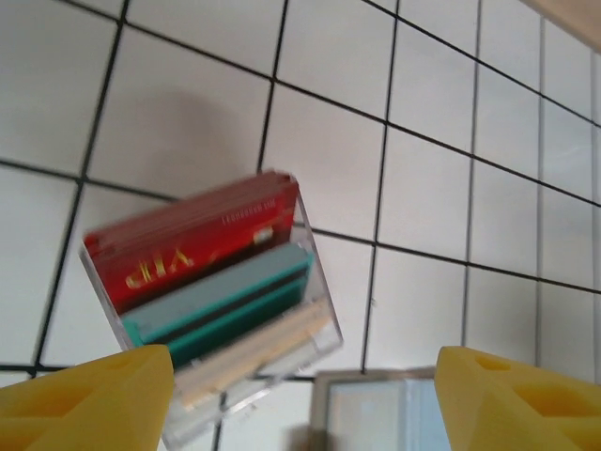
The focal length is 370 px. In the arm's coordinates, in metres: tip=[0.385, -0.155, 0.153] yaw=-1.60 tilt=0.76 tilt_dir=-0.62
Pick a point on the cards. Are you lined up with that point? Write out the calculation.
Cards: pixel (202, 282)
Spot straight below the gripper: (214, 326)
Gap right in the picture ≈ -0.008 m
Gap up in the picture ≈ 0.020 m
Picture right, in the arm's axes = (cos(yaw), sin(yaw)) = (cos(-1.60), sin(-1.60)) = (-0.029, -1.000)
Picture up, in the arm's axes = (-sin(yaw), cos(yaw)) = (1.000, -0.029)
Move = gap right × picture right + gap up × picture up = -0.008 × (-0.029, -1.000) + 0.020 × (1.000, -0.029) = (0.020, 0.007) m
Goal = tip + move = (0.385, -0.155) + (0.020, 0.007) = (0.405, -0.148) m
Distance to move = √(0.020² + 0.007²) = 0.021 m
Lined up (within 0.02 m)? 0.021 ≥ 0.02, so no
